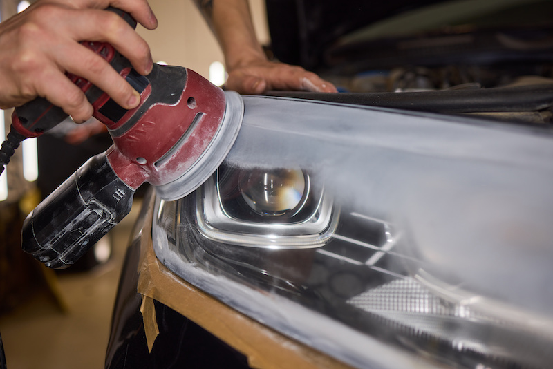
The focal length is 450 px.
Input: How far into the scene is the headlight lens @ (274, 191), counting from the camera?
(A) 64.0 centimeters
(B) 94.5 centimeters
(C) 43.3 centimeters
(D) 139.5 centimeters
Output: C
Input: please estimate depth for the chrome headlight trim
(A) 85.3 centimeters
(B) 21.8 centimeters
(C) 43.1 centimeters
(D) 168.5 centimeters
Output: C
Input: checking depth order, the surface at (305, 142) or the surface at (300, 81) nearer the camera?
(A) the surface at (305, 142)
(B) the surface at (300, 81)
Output: A
Input: Tell me the distance from the viewpoint to the surface at (466, 153).
(A) 64.4 centimeters
(B) 119.1 centimeters
(C) 18.8 centimeters
(D) 34.8 centimeters
Output: D
Input: For this image, determine the depth of the surface at (401, 226).
(A) 12.0 centimeters
(B) 36.9 centimeters
(C) 64.6 centimeters
(D) 21.1 centimeters
Output: B
Input: The headlight lens @ (274, 191) and the chrome headlight trim @ (263, 231): distance?
(A) 4.1 centimeters
(B) 7.3 centimeters
(C) 2.3 centimeters
Output: A
